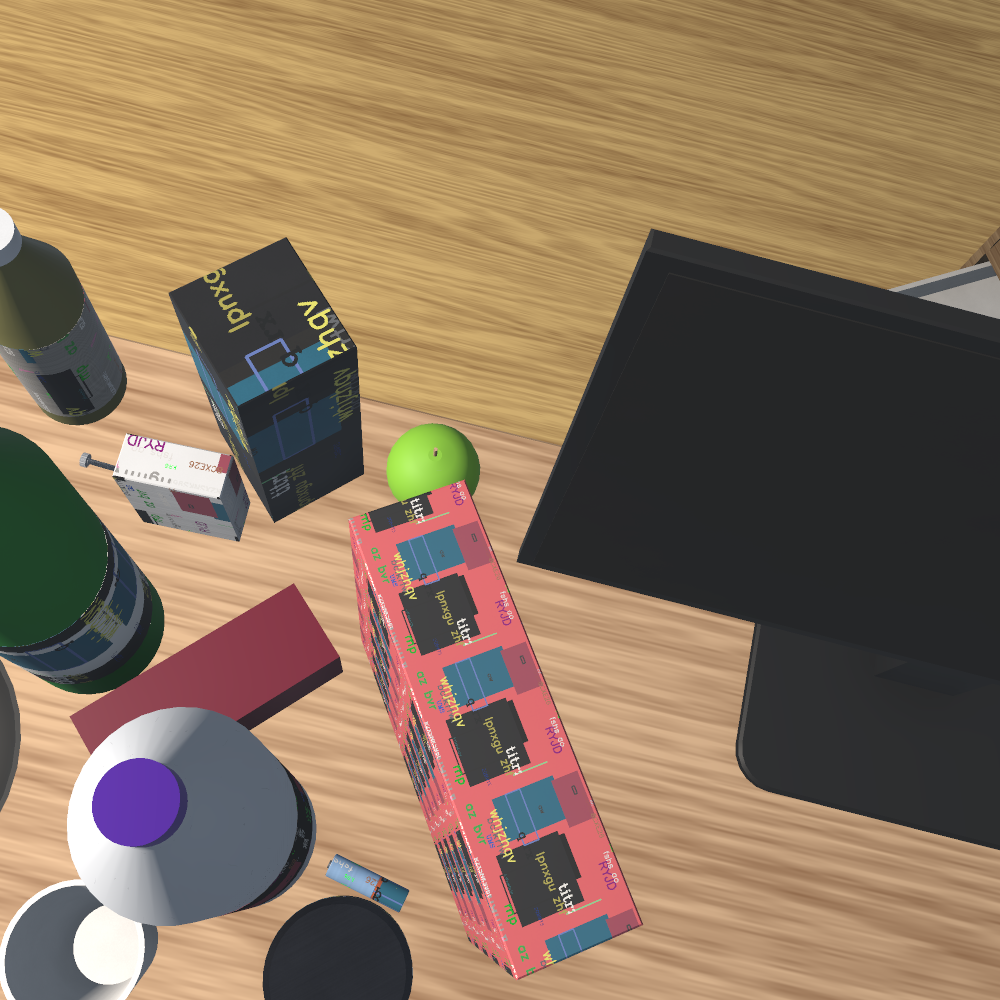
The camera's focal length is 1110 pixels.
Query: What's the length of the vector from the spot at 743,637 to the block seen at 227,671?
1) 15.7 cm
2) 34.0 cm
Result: 2) 34.0 cm
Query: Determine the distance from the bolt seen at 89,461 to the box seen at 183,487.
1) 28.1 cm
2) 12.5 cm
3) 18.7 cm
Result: 2) 12.5 cm
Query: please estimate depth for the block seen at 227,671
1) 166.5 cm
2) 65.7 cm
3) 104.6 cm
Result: 2) 65.7 cm
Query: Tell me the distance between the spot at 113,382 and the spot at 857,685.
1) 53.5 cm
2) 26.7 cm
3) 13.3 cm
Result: 1) 53.5 cm
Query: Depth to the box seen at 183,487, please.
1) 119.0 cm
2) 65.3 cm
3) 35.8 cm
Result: 2) 65.3 cm
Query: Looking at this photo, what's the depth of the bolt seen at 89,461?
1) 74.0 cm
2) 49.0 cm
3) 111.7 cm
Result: 1) 74.0 cm
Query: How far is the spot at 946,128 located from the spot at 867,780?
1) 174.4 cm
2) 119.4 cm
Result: 1) 174.4 cm
